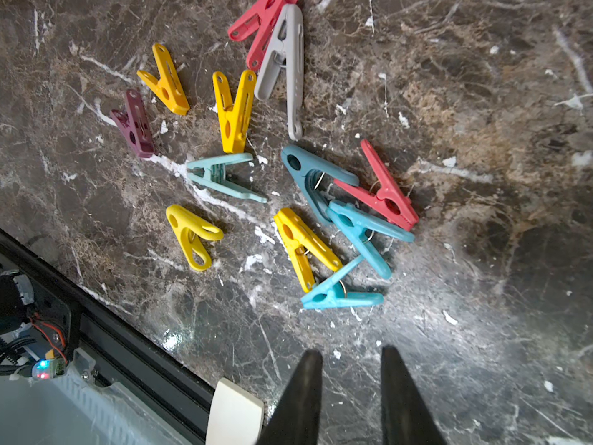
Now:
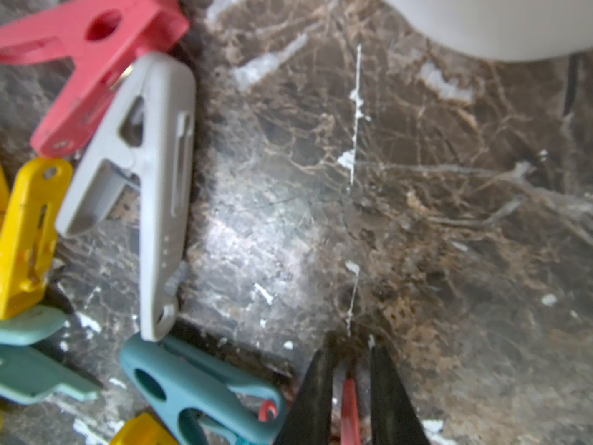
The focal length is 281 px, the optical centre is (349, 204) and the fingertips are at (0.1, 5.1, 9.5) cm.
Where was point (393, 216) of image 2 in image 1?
[396, 39]
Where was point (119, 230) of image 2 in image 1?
[275, 102]
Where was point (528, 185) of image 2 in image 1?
out of view
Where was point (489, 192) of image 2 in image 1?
[441, 6]
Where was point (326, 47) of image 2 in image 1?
out of view
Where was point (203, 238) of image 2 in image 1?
[311, 90]
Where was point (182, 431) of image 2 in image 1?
[308, 186]
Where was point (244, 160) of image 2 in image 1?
[325, 43]
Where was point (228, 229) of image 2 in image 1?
[321, 80]
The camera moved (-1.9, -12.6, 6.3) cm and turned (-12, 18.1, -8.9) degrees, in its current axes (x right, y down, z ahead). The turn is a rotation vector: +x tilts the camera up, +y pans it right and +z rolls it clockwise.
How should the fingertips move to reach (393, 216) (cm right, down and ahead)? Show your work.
In image 1: (396, 39)
Lens distortion: small, but non-square pixels can throw off triangulation
Depth ≈ 8.5 cm
Right of the camera = (x - centre x) * depth / focal length = (393 - 349) * 8.5 / 281 = 1.3 cm
Down from the camera = (y - centre y) * depth / focal length = (216 - 204) * 8.5 / 281 = 0.4 cm
Offset = (right, down, depth) - fingertips = (1.3, 0.4, 8.5) - (0.1, 5.1, 9.5) = (1.2, -4.7, -1.0) cm
Between the fingers? no
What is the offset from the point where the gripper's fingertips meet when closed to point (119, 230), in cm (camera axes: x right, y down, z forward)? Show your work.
In image 1: (275, 102)
Lens distortion: small
Without the rotation = (275, 102) rotated by (12, -18.1, 8.9) degrees = (179, -16)
Disparity in y = -16 - 230 = -246 px
Pixels from centre = -16 - 204 = -220 px
Depth = (focal length * move down - pixels from centre * move ahead) / disparity = (281 * (-12.6) - (-220) * 6.3) / (-246) = (-3540.6 - (-1386)) / (-246) = -2154.6 / (-246) = 8.8 cm
Right of the camera = (x - centre x) * depth / focal length = (119 - 349) * 8.8 / 281 = -7.2 cm
Down from the camera = (y - centre y) * depth / focal length = (230 - 204) * 8.8 / 281 = 0.8 cm
Offset = (right, down, depth) - fingertips = (-7.2, 0.8, 8.8) - (0.1, 5.1, 9.5) = (-7.3, -4.3, -0.7) cm
Between the fingers? no
